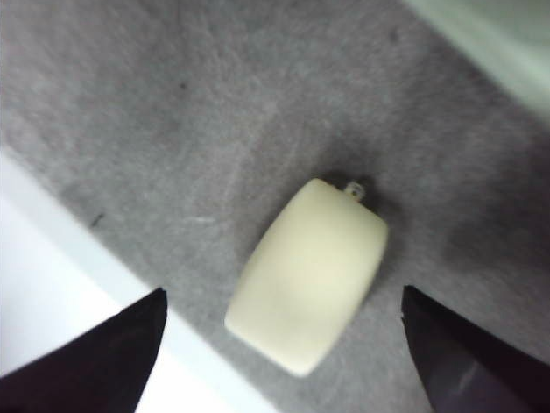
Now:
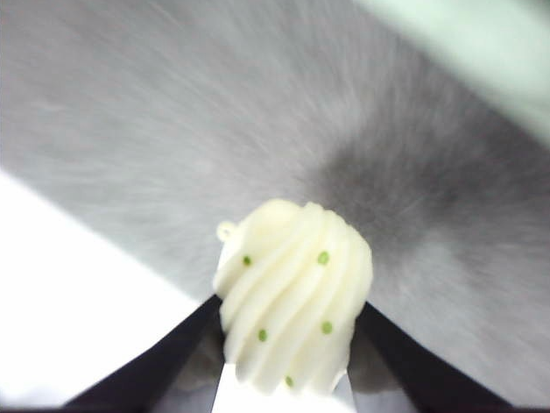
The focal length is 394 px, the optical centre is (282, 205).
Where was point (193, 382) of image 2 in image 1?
on the gripper
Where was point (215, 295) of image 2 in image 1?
on the gripper
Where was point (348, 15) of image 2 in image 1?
out of view
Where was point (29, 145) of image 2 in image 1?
[157, 248]
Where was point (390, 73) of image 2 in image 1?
out of view
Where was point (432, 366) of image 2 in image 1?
on the gripper
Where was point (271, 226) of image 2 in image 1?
moved
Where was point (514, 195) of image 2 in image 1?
out of view
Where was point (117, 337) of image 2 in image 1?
out of view
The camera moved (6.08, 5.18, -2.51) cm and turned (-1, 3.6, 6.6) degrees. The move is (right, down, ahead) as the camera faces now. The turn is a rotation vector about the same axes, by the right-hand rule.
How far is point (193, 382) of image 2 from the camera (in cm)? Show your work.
Same point in image 1: it moves with the camera, so can't triangulate
Estimated depth ≈ 8.7 cm
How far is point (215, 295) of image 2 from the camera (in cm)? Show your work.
Same point in image 1: it moves with the camera, so can't triangulate
Estimated depth ≈ 11.4 cm
